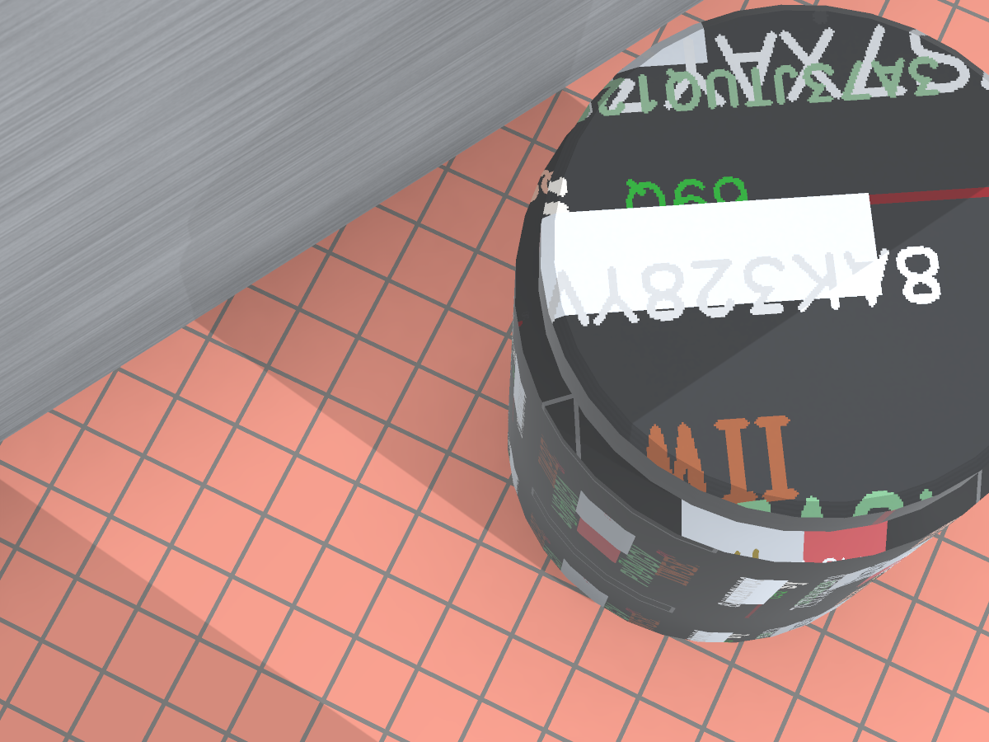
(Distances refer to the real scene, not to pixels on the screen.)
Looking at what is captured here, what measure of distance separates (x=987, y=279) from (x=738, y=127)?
0.044 meters

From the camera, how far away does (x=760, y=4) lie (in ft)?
1.382

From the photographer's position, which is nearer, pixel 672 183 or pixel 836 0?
pixel 672 183

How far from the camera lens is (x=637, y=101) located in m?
0.276

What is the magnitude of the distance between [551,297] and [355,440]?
0.436 feet

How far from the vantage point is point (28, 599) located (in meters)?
0.383

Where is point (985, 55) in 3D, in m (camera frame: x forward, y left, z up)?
(0.418, -0.115, 0.074)

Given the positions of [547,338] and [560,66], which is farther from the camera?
[560,66]

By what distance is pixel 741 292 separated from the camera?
26.7cm

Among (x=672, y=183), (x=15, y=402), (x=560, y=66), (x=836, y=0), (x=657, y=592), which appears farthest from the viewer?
(x=836, y=0)

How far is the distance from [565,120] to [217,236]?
98 millimetres

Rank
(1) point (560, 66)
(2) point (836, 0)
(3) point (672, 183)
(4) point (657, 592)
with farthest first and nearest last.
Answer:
(2) point (836, 0), (1) point (560, 66), (4) point (657, 592), (3) point (672, 183)

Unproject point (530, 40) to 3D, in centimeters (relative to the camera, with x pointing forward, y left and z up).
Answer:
(36.3, -0.7, 6.7)

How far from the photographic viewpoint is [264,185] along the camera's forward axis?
0.342 m

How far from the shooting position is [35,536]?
386 mm

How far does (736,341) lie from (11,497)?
0.190 meters

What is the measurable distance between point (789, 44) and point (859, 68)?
11 mm

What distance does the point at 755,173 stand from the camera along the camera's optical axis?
0.272 metres

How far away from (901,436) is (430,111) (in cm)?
14.1

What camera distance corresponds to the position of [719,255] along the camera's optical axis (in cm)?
26.9

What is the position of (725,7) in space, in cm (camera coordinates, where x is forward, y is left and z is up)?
(42.1, -5.5, 8.6)

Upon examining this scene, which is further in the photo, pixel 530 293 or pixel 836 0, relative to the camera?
pixel 836 0

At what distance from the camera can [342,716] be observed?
0.376 meters
